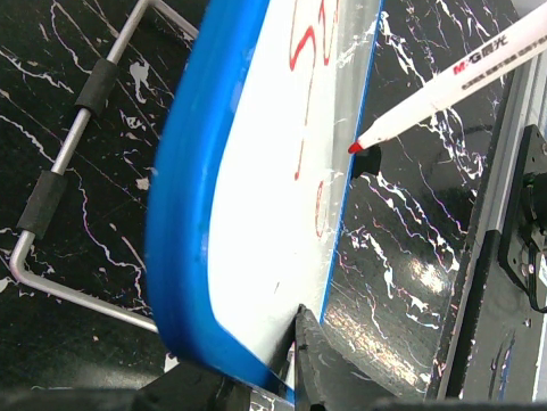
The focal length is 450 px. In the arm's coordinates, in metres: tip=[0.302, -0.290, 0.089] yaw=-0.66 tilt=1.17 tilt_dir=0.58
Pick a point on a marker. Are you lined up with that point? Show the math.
Marker: at (528, 37)
Going straight down, the gripper lands at: (167, 327)
Gap right in the image ≈ 0.024 m
Gap up in the image ≈ 0.070 m
Image right, in the arm's axes = (cos(yaw), sin(yaw)) = (cos(-0.66), sin(-0.66)) = (0.790, -0.613)
Image up, in the arm's axes = (-sin(yaw), cos(yaw)) = (0.613, 0.790)
Move = gap right * image right + gap up * image up = 0.024 * (0.790, -0.613) + 0.070 * (0.613, 0.790) = (0.062, 0.041) m
New position = tip + move = (0.302, -0.290) + (0.062, 0.041) = (0.364, -0.249) m
Distance to move = sqrt(0.062^2 + 0.041^2) = 0.074 m
Lined up (within 0.02 m)? 0.074 >= 0.02, so no
